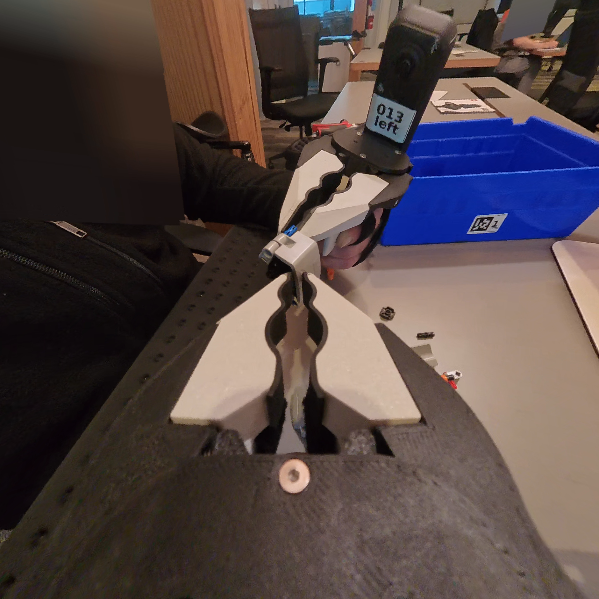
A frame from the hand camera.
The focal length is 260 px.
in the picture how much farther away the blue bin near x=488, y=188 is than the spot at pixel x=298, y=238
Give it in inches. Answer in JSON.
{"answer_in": 5.9}
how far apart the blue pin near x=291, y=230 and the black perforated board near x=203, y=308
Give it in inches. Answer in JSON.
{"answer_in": 6.7}
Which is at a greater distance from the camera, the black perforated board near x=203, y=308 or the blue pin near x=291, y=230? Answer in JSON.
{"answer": "black perforated board"}
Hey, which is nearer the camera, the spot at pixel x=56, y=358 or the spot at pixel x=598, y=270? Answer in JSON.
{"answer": "spot at pixel x=56, y=358"}
